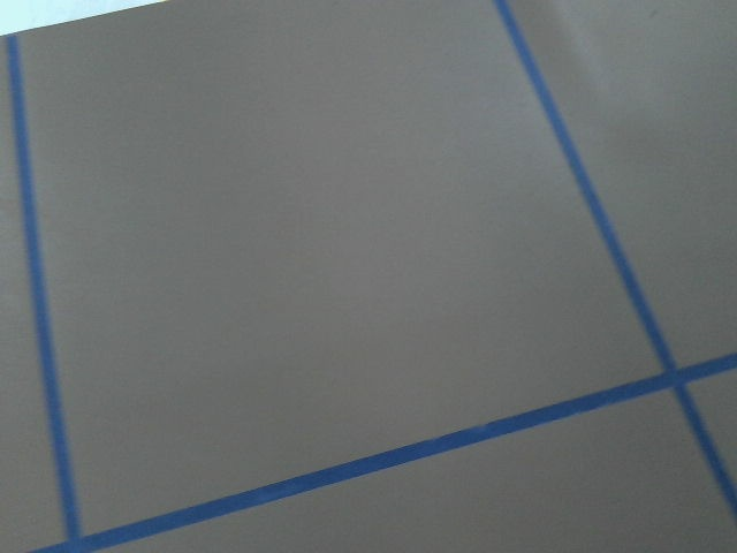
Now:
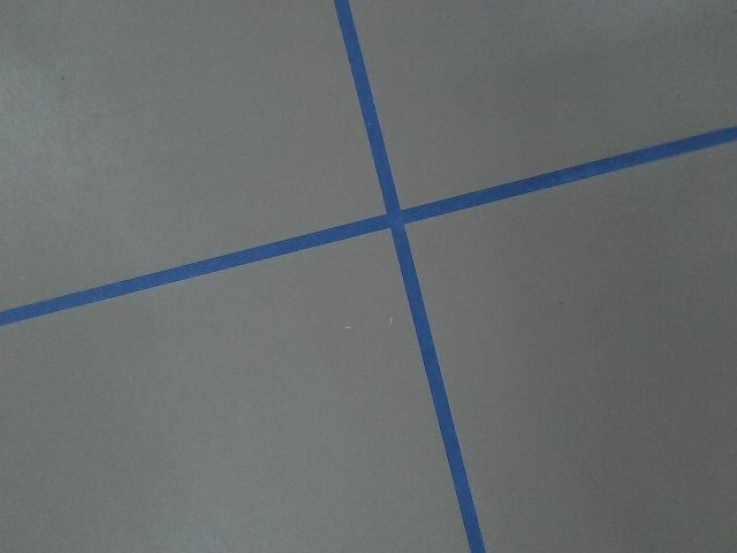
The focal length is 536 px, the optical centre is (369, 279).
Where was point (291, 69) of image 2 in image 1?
[9, 374]
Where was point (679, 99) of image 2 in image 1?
[395, 402]
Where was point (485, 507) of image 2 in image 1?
out of view
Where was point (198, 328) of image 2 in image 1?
out of view
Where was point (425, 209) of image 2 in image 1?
[128, 528]
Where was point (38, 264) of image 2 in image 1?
out of view
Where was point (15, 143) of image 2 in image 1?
out of view
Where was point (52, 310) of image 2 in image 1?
out of view
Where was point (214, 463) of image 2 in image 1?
out of view
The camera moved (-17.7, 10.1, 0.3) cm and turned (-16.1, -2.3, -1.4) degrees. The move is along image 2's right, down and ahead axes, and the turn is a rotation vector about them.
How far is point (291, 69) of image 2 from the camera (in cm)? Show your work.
Match in image 1: (9, 374)
Lens distortion: small
Without the rotation = (9, 374) rotated by (16.1, 2.3, 1.4) degrees = (42, 213)
Disparity in x = 42 − 291 = -249 px
Pixels from centre = 42 − 369 = -327 px
Depth = (focal length × move right − pixels from centre × move ahead) ÷ disparity = (536 × (-17.7) − (-327) × 0.3) ÷ (-249) = (-9487.2 − (-98.1)) ÷ (-249) = -9389.1 ÷ (-249) = 37.7 cm
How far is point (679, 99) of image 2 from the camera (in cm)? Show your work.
Match in image 1: (395, 402)
Lens distortion: small
Without the rotation = (395, 402) rotated by (16.1, 2.3, 1.4) degrees = (415, 250)
Disparity in x = 415 − 679 = -264 px
Pixels from centre = 415 − 369 = 46 px
Depth = (focal length × move right − pixels from centre × move ahead) ÷ disparity = (536 × (-17.7) − 46 × 0.3) ÷ (-264) = (-9487.2 − 13.8) ÷ (-264) = -9501 ÷ (-264) = 36.0 cm
